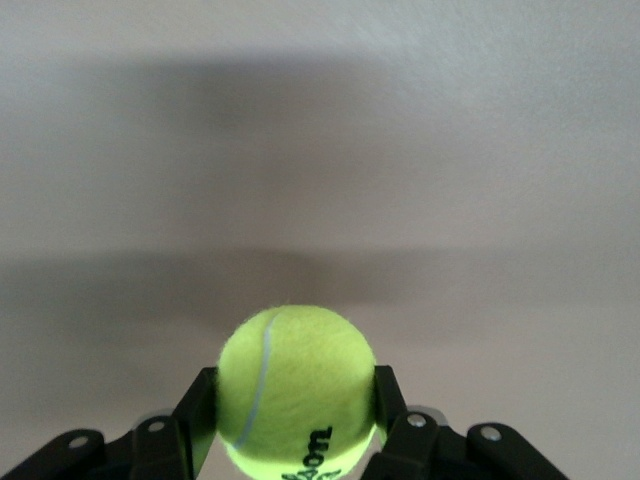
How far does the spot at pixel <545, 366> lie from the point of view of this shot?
245 mm
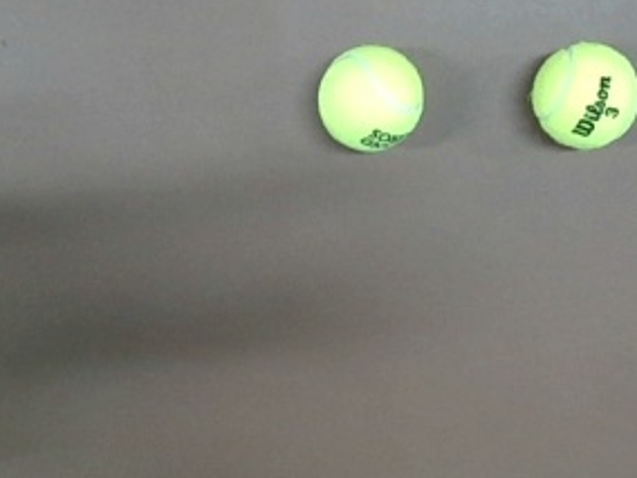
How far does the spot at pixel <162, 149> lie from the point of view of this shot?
612 mm
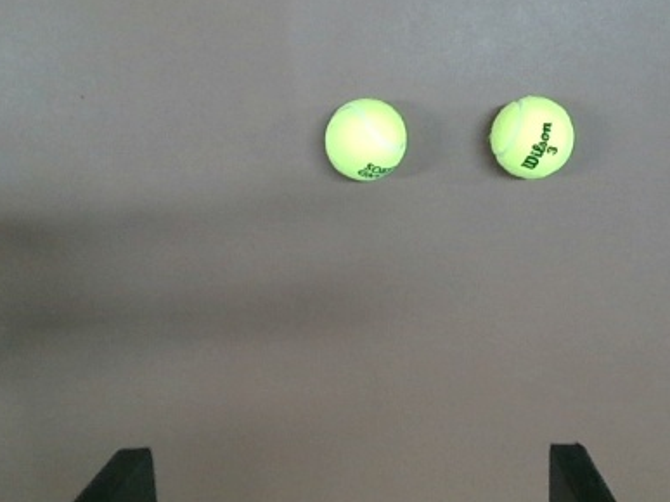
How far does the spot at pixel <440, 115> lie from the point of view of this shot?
575 mm
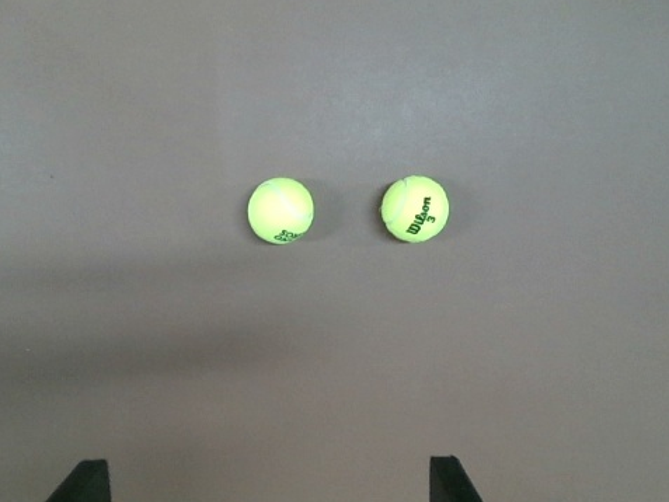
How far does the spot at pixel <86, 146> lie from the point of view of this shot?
574 mm
